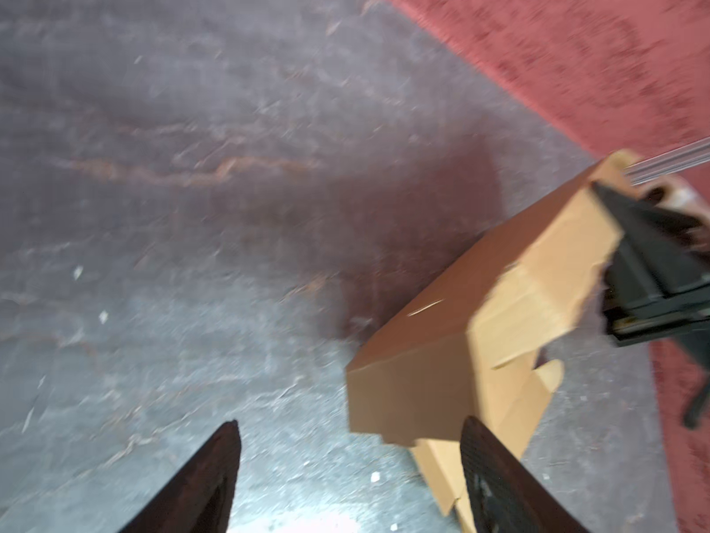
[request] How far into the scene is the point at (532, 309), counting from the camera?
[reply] about 142 millimetres
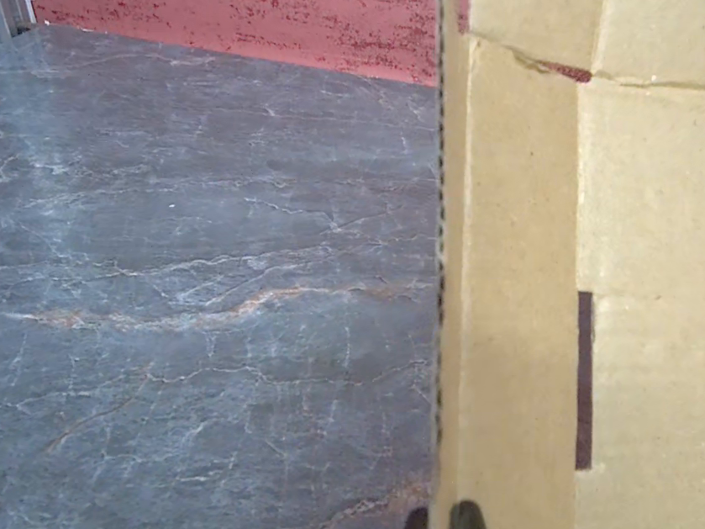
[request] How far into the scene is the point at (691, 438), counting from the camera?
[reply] about 132 millimetres
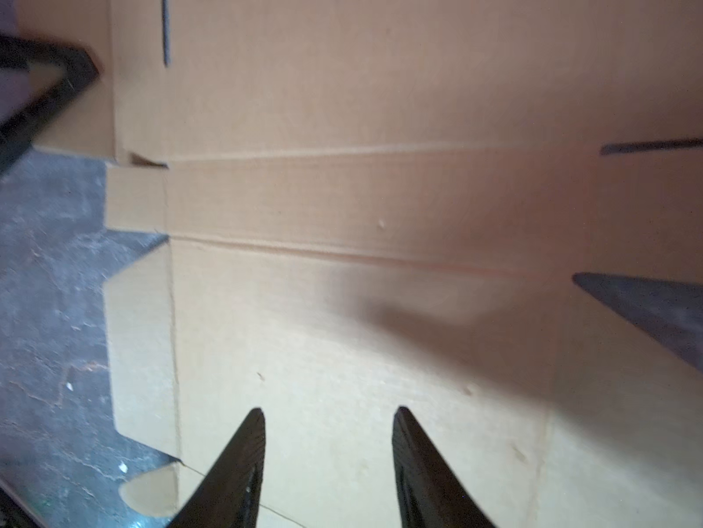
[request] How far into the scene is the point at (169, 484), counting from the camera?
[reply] about 198 millimetres
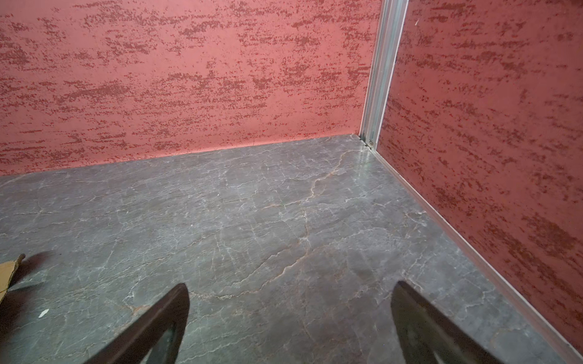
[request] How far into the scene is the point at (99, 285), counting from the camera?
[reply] about 222 millimetres
